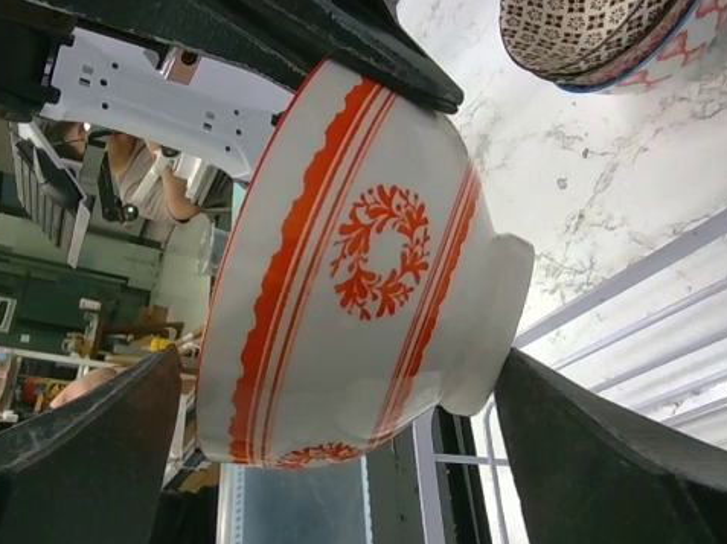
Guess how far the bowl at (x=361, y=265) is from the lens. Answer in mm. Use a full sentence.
Along the camera's viewing axis, the bowl at (x=361, y=265) is 115 mm out.
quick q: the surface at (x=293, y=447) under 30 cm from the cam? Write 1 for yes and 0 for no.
1
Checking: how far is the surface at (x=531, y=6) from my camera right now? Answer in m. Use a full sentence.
The estimated depth of the surface at (x=531, y=6) from the camera is 0.365 m.
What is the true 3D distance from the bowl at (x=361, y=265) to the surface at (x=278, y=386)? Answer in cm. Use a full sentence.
As the crow flies, the bowl at (x=361, y=265) to the surface at (x=278, y=386) is 2.9 cm.
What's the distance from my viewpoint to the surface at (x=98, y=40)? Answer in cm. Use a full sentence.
The range from the camera to the surface at (x=98, y=40) is 47.4 cm.
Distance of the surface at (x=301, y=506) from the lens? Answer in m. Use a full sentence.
The surface at (x=301, y=506) is at a depth of 0.664 m.
